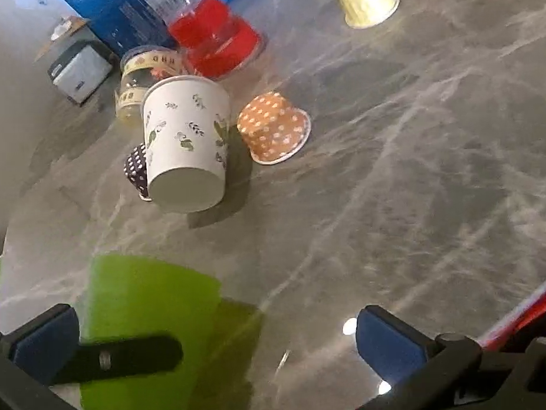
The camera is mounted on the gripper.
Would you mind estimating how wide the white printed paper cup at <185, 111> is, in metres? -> around 0.057 metres
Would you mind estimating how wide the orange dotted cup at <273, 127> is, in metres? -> around 0.046 metres
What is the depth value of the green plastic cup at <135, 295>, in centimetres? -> around 20.7 centimetres
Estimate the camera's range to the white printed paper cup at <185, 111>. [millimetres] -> around 299 millimetres
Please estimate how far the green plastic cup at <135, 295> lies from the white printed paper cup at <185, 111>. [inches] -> around 5.7 inches
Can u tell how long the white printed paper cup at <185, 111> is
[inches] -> around 4.0 inches
